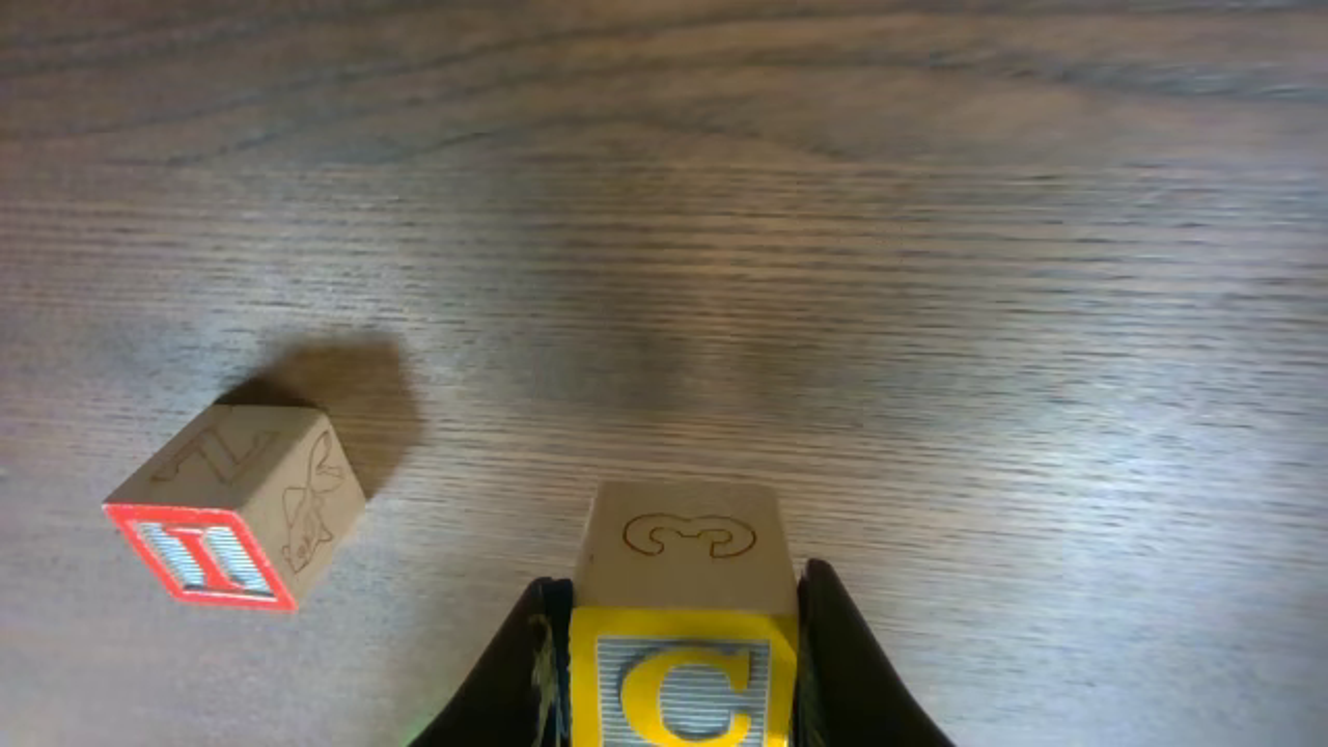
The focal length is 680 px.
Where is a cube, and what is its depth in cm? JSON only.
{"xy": [237, 509], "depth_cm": 12.3}
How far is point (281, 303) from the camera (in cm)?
13.2
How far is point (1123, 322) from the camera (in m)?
0.11
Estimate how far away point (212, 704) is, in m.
0.24
